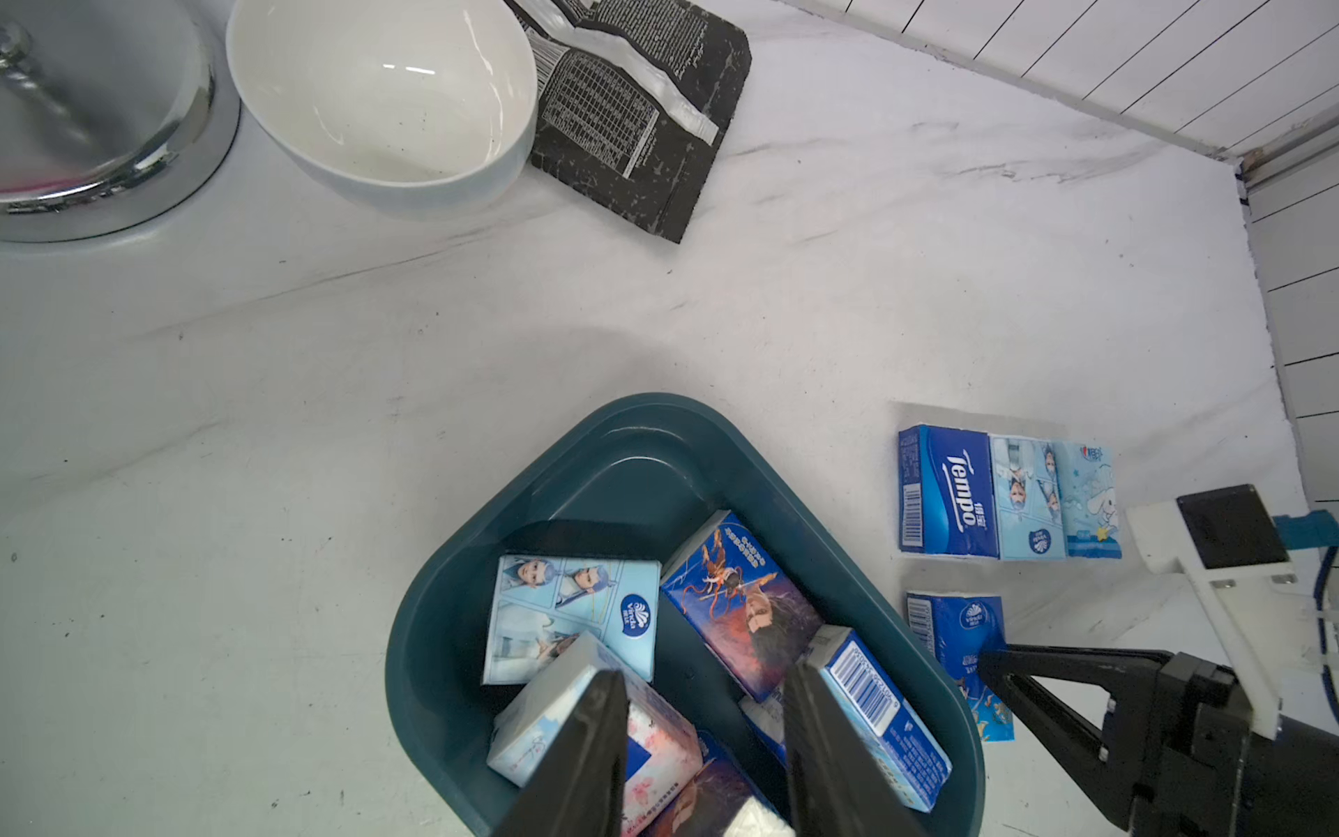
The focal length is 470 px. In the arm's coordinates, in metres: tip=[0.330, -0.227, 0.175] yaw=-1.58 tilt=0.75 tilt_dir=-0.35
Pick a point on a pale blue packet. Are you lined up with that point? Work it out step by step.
Pale blue packet: pixel (572, 615)
Going straight down, the gripper lands at: (609, 603)
Error right in the picture ≈ -0.017 m
Error up in the picture ≈ -0.004 m
Picture right, in the arm's axes = (cos(yaw), sin(yaw)) = (cos(-1.58), sin(-1.58)) = (-0.009, -1.000)
Picture up, in the arm's axes = (-sin(yaw), cos(yaw)) = (1.000, -0.009)
Move = error right × picture right + error up × picture up = -0.017 × (-0.009, -1.000) + (-0.004) × (1.000, -0.009) = (-0.004, 0.017) m
New position = tip + move = (0.330, -0.227) + (-0.004, 0.017) = (0.326, -0.210) m
Distance to move = √((-0.004)² + 0.017²) = 0.017 m
Lined up (within 0.02 m)? 0.017 < 0.02, so yes
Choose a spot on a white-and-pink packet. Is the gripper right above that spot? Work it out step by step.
White-and-pink packet: pixel (652, 731)
Going straight down, the gripper lands at: (609, 603)
Error right in the picture ≈ 0.016 m
Error up in the picture ≈ -0.045 m
Picture right, in the arm's axes = (cos(yaw), sin(yaw)) = (cos(-1.58), sin(-1.58)) = (-0.009, -1.000)
Picture up, in the arm's axes = (-sin(yaw), cos(yaw)) = (1.000, -0.009)
Move = error right × picture right + error up × picture up = 0.016 × (-0.009, -1.000) + (-0.045) × (1.000, -0.009) = (-0.045, -0.016) m
New position = tip + move = (0.330, -0.227) + (-0.045, -0.016) = (0.285, -0.243) m
Distance to move = √((-0.045)² + (-0.016)²) = 0.048 m
Lined up (within 0.02 m)? 0.048 ≥ 0.02, so no
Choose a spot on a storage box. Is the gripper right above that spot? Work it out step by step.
Storage box: pixel (637, 464)
Going straight down, the gripper lands at: (609, 603)
Error right in the picture ≈ 0.016 m
Error up in the picture ≈ 0.064 m
Picture right, in the arm's axes = (cos(yaw), sin(yaw)) = (cos(-1.58), sin(-1.58)) = (-0.009, -1.000)
Picture up, in the arm's axes = (-sin(yaw), cos(yaw)) = (1.000, -0.009)
Move = error right × picture right + error up × picture up = 0.016 × (-0.009, -1.000) + 0.064 × (1.000, -0.009) = (0.064, -0.017) m
New position = tip + move = (0.330, -0.227) + (0.064, -0.017) = (0.394, -0.244) m
Distance to move = √(0.064² + (-0.017)²) = 0.066 m
Lined up (within 0.02 m)? 0.066 ≥ 0.02, so no
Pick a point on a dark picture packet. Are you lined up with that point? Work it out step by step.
Dark picture packet: pixel (738, 615)
Going straight down, the gripper lands at: (609, 603)
Error right in the picture ≈ 0.061 m
Error up in the picture ≈ -0.006 m
Picture right, in the arm's axes = (cos(yaw), sin(yaw)) = (cos(-1.58), sin(-1.58)) = (-0.009, -1.000)
Picture up, in the arm's axes = (-sin(yaw), cos(yaw)) = (1.000, -0.009)
Move = error right × picture right + error up × picture up = 0.061 × (-0.009, -1.000) + (-0.006) × (1.000, -0.009) = (-0.007, -0.061) m
New position = tip + move = (0.330, -0.227) + (-0.007, -0.061) = (0.323, -0.288) m
Distance to move = √((-0.007)² + (-0.061)²) = 0.061 m
Lined up (within 0.02 m)? 0.061 ≥ 0.02, so no
